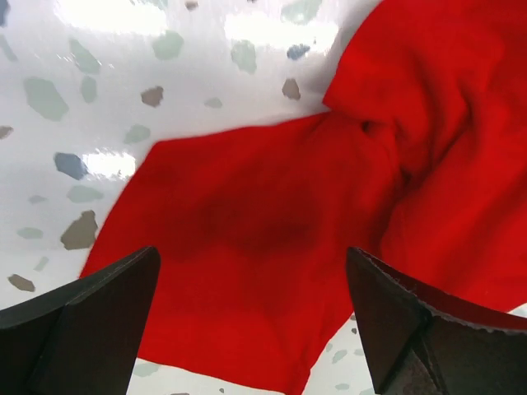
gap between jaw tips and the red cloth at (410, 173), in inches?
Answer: 4.2
